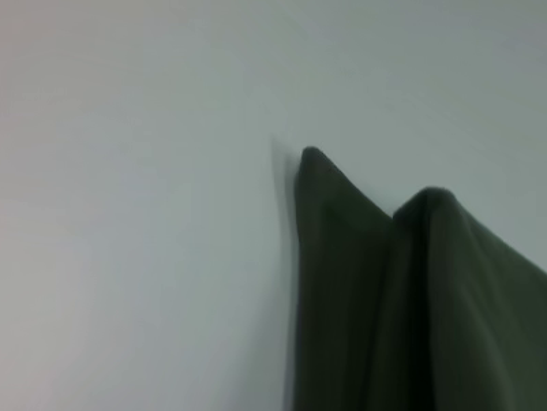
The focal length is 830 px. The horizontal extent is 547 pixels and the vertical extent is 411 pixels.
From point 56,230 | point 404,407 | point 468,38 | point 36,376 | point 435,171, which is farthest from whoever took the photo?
point 468,38

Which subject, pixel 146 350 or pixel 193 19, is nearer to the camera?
pixel 146 350

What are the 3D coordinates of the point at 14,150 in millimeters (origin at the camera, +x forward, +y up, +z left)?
(235, 15, 71)

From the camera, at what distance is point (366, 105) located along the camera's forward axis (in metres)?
0.40

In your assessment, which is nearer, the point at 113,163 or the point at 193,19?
the point at 113,163

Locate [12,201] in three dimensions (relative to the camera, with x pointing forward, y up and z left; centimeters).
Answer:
(22.5, 0.1, 6.9)

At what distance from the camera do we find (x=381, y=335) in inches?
11.72

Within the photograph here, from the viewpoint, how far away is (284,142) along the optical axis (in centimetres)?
33.1

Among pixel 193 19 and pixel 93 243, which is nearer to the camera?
pixel 93 243

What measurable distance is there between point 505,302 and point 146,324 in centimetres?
20.0

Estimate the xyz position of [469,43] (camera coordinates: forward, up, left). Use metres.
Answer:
(0.548, 0.106, -0.129)

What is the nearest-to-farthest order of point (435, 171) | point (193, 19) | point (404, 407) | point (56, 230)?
point (56, 230), point (404, 407), point (193, 19), point (435, 171)

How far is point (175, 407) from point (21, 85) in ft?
0.35

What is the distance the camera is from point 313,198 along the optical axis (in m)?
0.32

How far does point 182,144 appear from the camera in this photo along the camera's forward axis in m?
0.29

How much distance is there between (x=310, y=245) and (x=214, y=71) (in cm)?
7.9

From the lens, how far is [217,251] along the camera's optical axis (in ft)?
0.88

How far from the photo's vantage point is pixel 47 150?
0.24m

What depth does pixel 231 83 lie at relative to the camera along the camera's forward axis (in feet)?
1.08

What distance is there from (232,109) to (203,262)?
8.1cm

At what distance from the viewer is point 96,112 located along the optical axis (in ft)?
0.88

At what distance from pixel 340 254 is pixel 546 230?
7.52 inches

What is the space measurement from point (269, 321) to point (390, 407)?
0.05 m
